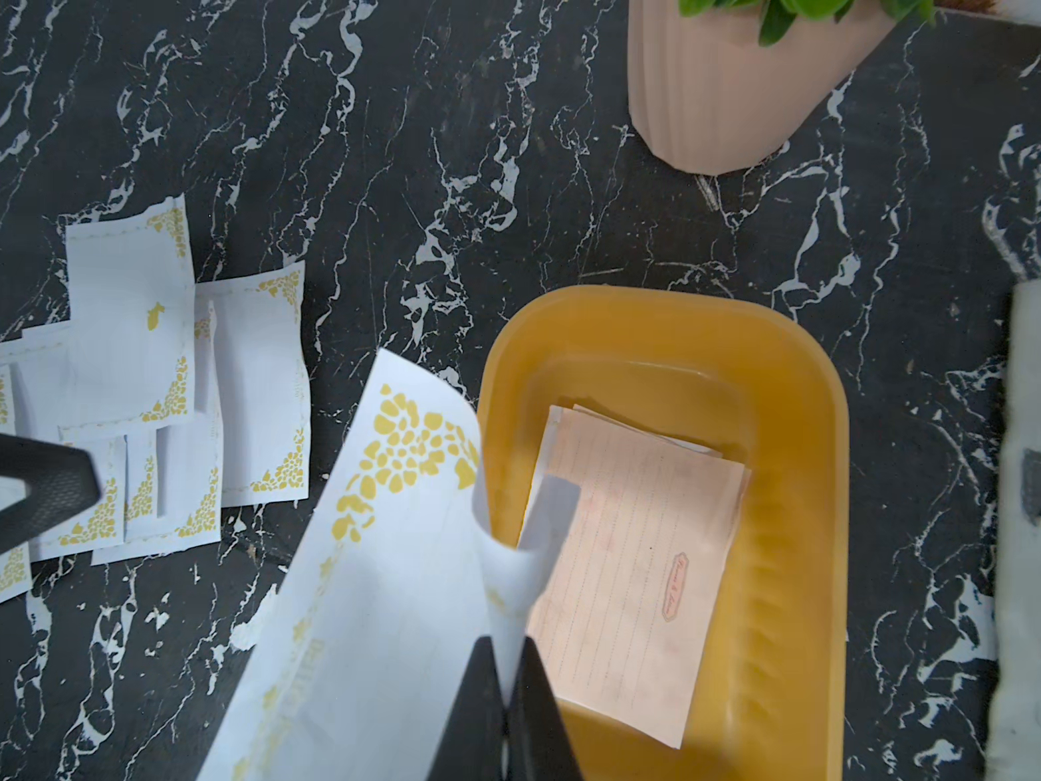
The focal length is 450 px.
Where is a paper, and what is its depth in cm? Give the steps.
Location: (258, 303)
Edges: (249, 276), (273, 500)
Apparent size = sqrt((273 - 249)^2 + (500 - 276)^2) = 225 px
Actual size: about 14.5 cm
Depth = focal length * actual size / apparent size = 450 * 14.5 / 225 = 29.0 cm
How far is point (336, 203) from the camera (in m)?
0.31
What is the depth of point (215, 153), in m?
0.33
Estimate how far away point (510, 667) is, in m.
0.08
